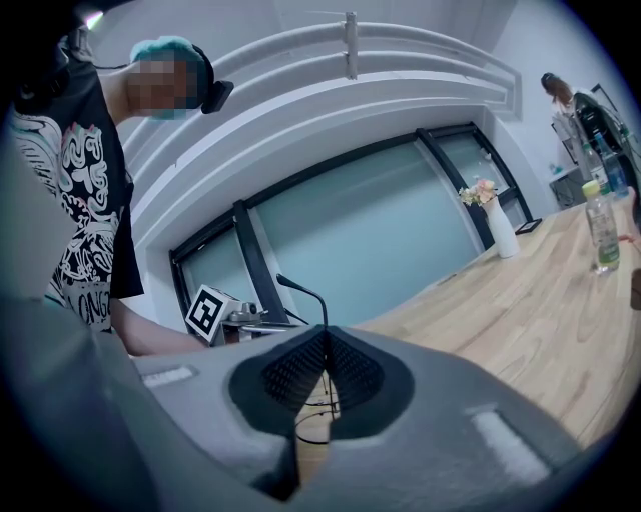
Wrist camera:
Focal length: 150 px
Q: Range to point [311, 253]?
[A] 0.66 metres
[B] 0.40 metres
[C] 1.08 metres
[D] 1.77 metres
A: C
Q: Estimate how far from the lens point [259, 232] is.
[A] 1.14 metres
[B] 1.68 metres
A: A
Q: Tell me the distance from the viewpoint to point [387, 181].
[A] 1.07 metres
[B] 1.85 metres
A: A
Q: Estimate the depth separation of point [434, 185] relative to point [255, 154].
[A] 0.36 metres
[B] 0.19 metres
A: B
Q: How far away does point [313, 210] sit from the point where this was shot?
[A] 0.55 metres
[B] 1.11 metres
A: B
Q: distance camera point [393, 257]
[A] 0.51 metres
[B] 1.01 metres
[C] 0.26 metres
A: B
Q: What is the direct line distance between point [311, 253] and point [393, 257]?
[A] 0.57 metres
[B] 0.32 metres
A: A
